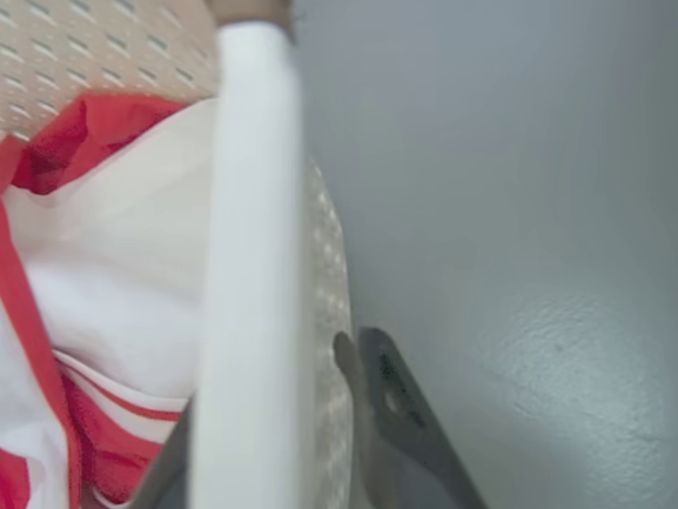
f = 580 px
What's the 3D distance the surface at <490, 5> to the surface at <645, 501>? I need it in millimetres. Straight line: 168 millimetres.
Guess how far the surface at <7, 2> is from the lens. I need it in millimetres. Close to 153 millimetres.
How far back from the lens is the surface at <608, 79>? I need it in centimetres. It's about 19.7 centimetres away.
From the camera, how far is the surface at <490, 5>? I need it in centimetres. About 20.9 centimetres.
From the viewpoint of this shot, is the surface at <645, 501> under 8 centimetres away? nope
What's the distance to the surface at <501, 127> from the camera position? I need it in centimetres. Somewhere near 20.1 centimetres.
